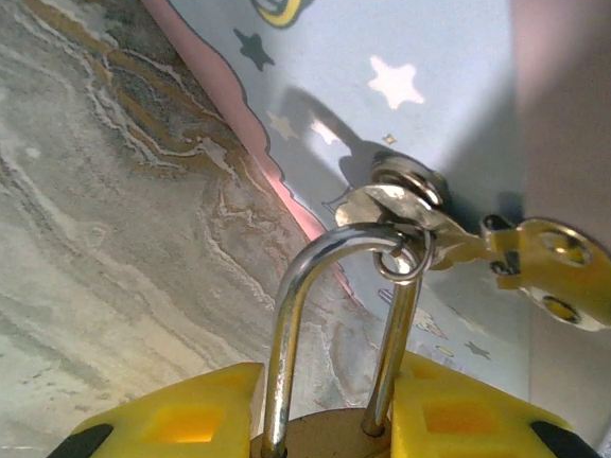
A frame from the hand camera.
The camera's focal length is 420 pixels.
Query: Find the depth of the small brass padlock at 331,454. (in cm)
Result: 7.7 cm
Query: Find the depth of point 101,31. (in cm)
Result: 6.3 cm
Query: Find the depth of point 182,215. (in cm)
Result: 8.4 cm
